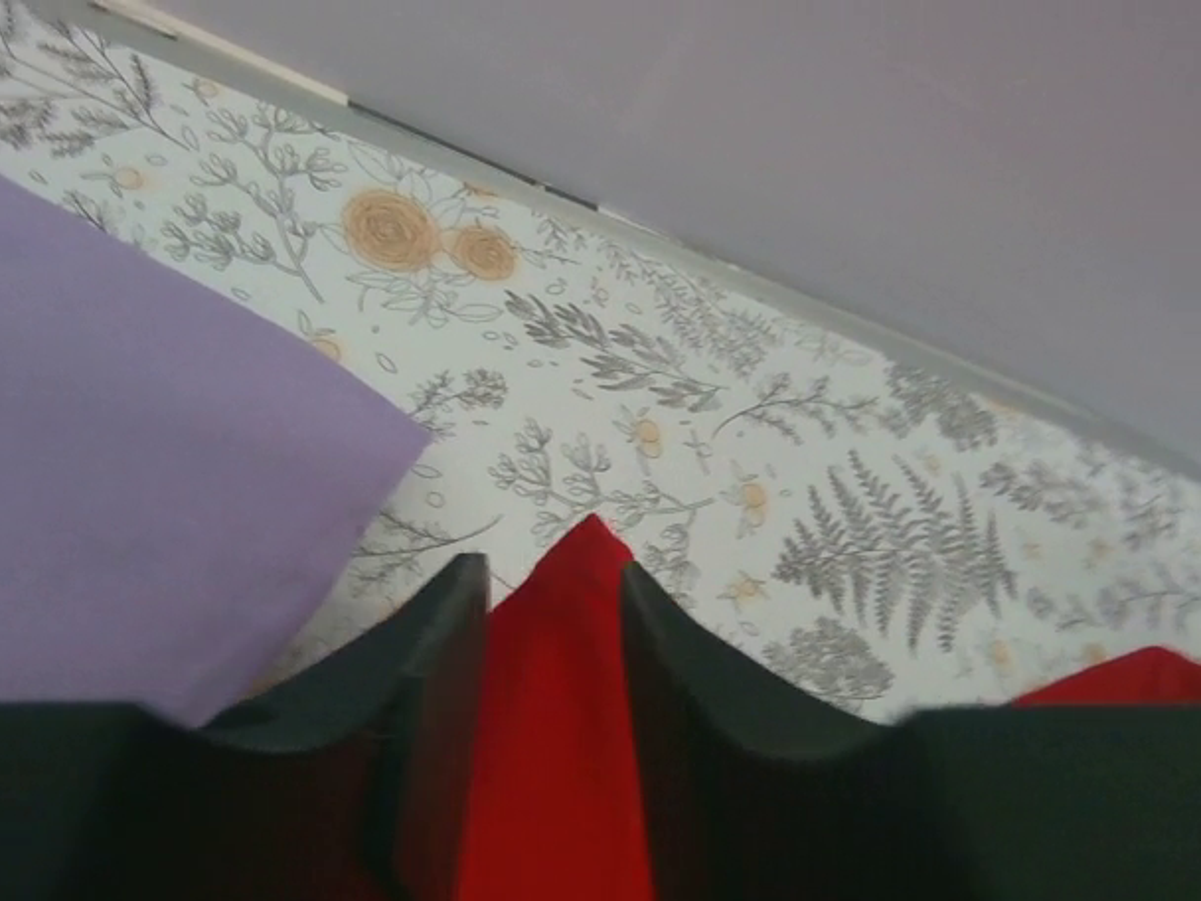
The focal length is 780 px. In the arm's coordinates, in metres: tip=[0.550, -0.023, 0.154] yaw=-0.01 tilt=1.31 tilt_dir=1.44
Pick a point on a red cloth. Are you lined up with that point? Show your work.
Red cloth: pixel (554, 878)
Going straight down, the gripper lands at: (389, 676)
Offset right in the picture ~ 0.058 m
Offset up in the picture ~ -0.061 m
Picture right, in the arm's axes = (cos(yaw), sin(yaw)) = (cos(-0.01), sin(-0.01)) = (1.000, -0.010)
Picture up, in the arm's axes = (-sin(yaw), cos(yaw)) = (0.010, 1.000)
Move = offset right * picture right + offset up * picture up = 0.058 * (1.000, -0.010) + (-0.061) * (0.010, 1.000) = (0.057, -0.062) m
Target = tip + move = (0.550, -0.023) + (0.057, -0.062) = (0.607, -0.085) m
Distance to move = sqrt(0.057**2 + (-0.062)**2) = 0.084 m
Lined up (within 0.02 m)? 0.084 >= 0.02, so no
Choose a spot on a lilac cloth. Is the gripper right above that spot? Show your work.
Lilac cloth: pixel (162, 475)
Going straight down, the gripper lands at: (389, 676)
Offset right in the picture ~ -0.080 m
Offset up in the picture ~ 0.052 m
Picture right, in the arm's axes = (cos(yaw), sin(yaw)) = (cos(-0.01), sin(-0.01)) = (1.000, -0.010)
Picture up, in the arm's axes = (-sin(yaw), cos(yaw)) = (0.010, 1.000)
Move = offset right * picture right + offset up * picture up = -0.080 * (1.000, -0.010) + 0.052 * (0.010, 1.000) = (-0.079, 0.053) m
Target = tip + move = (0.550, -0.023) + (-0.079, 0.053) = (0.471, 0.030) m
Distance to move = sqrt((-0.079)**2 + 0.053**2) = 0.095 m
Lined up (within 0.02 m)? 0.095 >= 0.02, so no
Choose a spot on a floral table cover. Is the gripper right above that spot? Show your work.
Floral table cover: pixel (905, 542)
Going straight down, the gripper lands at: (389, 676)
Offset right in the picture ~ 0.246 m
Offset up in the picture ~ 0.080 m
Picture right, in the arm's axes = (cos(yaw), sin(yaw)) = (cos(-0.01), sin(-0.01)) = (1.000, -0.010)
Picture up, in the arm's axes = (-sin(yaw), cos(yaw)) = (0.010, 1.000)
Move = offset right * picture right + offset up * picture up = 0.246 * (1.000, -0.010) + 0.080 * (0.010, 1.000) = (0.247, 0.078) m
Target = tip + move = (0.550, -0.023) + (0.247, 0.078) = (0.797, 0.055) m
Distance to move = sqrt(0.247**2 + 0.078**2) = 0.259 m
Lined up (within 0.02 m)? 0.259 >= 0.02, so no
